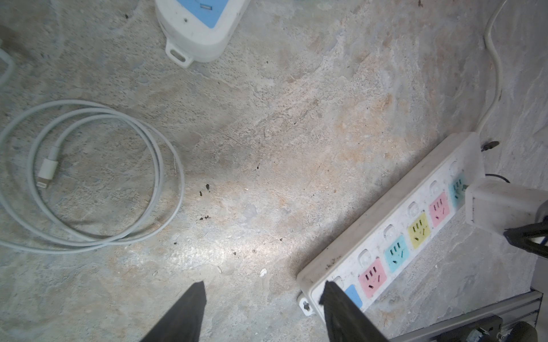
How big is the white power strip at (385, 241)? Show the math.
Real size ≈ 30.8 cm
Opposite edges: (306, 315), (481, 154)
Size in pixels = √((481 - 306)² + (315 - 154)²) = 238 px
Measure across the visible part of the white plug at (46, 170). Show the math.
Real size ≈ 1.9 cm
Opposite edges: (41, 187), (51, 160)
Size in pixels = √((51 - 41)² + (187 - 160)²) = 29 px
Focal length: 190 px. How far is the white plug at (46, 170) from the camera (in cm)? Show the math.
Distance = focal length · real size / size in pixels = 190 · 1.9 / 29 = 12.4 cm
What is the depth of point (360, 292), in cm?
21.5
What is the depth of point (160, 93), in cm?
15.0
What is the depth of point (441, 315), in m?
0.33
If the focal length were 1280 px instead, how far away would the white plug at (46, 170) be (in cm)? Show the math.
Distance = focal length · real size / size in pixels = 1280 · 1.9 / 29 = 83.9 cm
